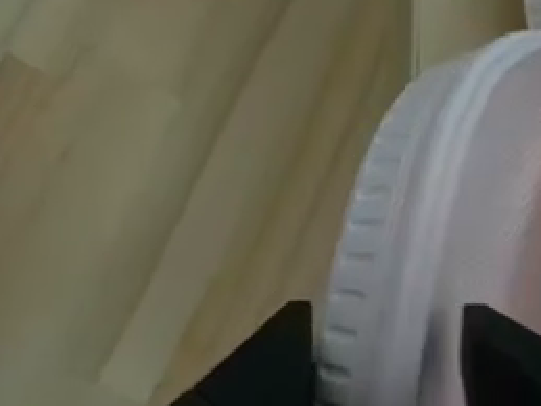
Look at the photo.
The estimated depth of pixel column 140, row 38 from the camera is 29.6 cm.
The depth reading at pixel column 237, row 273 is 30.1 cm.
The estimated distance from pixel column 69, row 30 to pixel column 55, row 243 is 8.8 cm.
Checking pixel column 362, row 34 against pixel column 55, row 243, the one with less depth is pixel column 55, row 243.
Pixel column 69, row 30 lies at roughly 28.7 cm from the camera.
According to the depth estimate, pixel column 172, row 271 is 29.2 cm from the camera.
